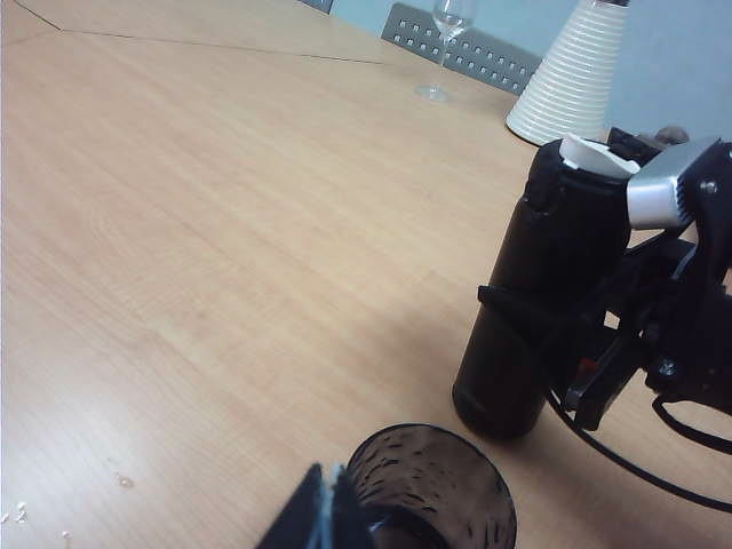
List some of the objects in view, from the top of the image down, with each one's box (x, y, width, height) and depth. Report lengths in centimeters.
1. white ribbed cone: [506, 0, 122, 145]; 84.4 cm
2. dark transparent cup: [347, 424, 170, 125]; 27.4 cm

